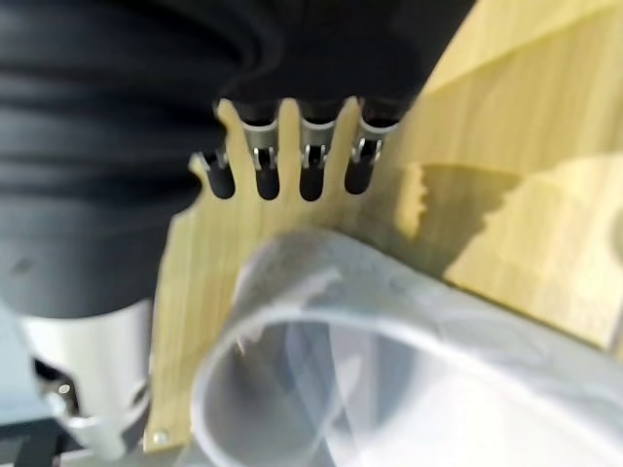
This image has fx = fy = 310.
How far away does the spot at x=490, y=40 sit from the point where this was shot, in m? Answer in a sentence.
The spot at x=490, y=40 lies at roughly 0.200 meters from the camera.
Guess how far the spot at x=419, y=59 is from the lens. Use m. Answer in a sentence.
Along the camera's viewing axis, the spot at x=419, y=59 is 0.069 meters out.
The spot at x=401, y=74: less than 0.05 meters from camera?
No.
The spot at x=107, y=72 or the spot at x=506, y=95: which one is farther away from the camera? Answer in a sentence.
Of the spot at x=107, y=72 and the spot at x=506, y=95, the more distant from the viewpoint is the spot at x=506, y=95.
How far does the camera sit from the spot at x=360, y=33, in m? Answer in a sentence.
The spot at x=360, y=33 has a depth from the camera of 0.061 meters.
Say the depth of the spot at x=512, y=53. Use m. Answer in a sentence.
The z-distance from the camera to the spot at x=512, y=53 is 0.203 meters.
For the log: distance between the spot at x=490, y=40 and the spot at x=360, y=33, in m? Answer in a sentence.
Between the spot at x=490, y=40 and the spot at x=360, y=33, the distance is 0.203 meters.
